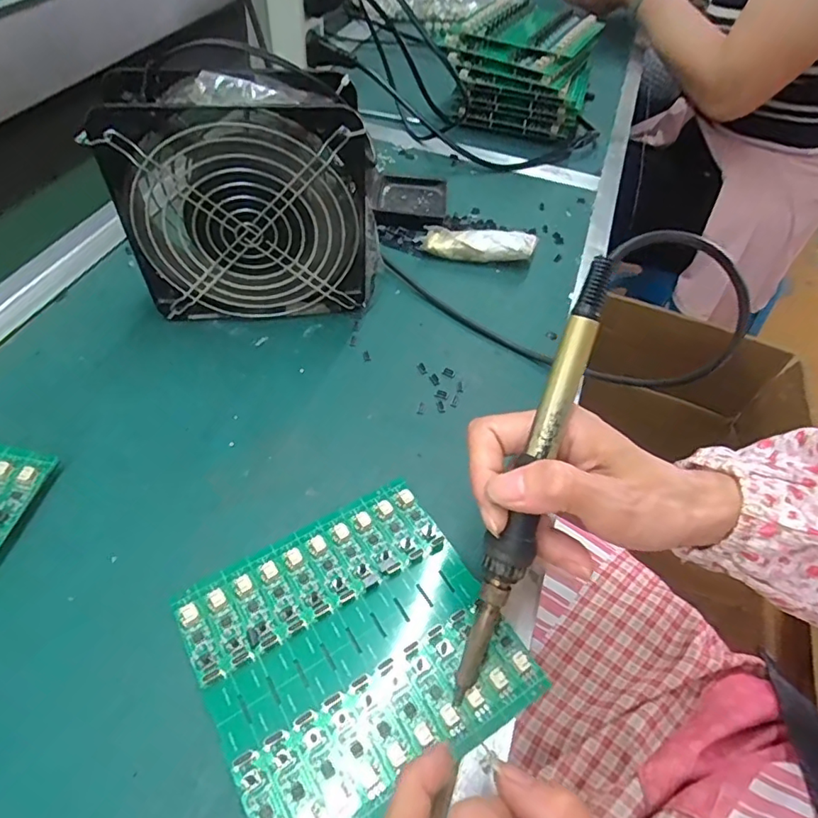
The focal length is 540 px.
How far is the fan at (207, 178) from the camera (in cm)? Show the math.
Edges: (77, 141), (371, 143)
Physical size ≈ 19.7 cm
Size in pixels = sqrt((371 - 77)^2 + (143 - 141)^2) = 294 px
Distance from the camera = focal length * physical size / size in pixels = 540 * 19.7 / 294 = 36.2 cm
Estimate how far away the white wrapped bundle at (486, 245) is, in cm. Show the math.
Edges: (421, 242), (535, 248)
Physical size ≈ 9.7 cm
Size in pixels = sqrt((535 - 421)^2 + (248 - 242)^2) = 114 px
Distance from the camera = focal length * physical size / size in pixels = 540 * 9.7 / 114 = 45.9 cm
